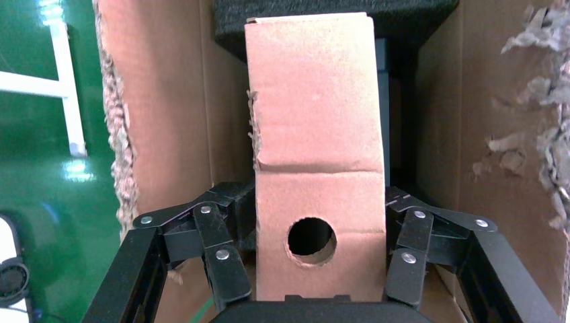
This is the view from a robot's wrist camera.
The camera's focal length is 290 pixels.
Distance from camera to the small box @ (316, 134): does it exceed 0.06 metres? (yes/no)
yes
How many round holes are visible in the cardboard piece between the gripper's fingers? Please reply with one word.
One
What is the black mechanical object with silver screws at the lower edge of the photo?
A robotic gripper
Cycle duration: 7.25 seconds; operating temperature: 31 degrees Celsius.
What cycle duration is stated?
7.25 seconds
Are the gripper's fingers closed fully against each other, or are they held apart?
Held apart
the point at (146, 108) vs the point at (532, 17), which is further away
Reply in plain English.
The point at (146, 108), I'd say.
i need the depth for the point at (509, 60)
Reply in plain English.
About 0.204 metres.
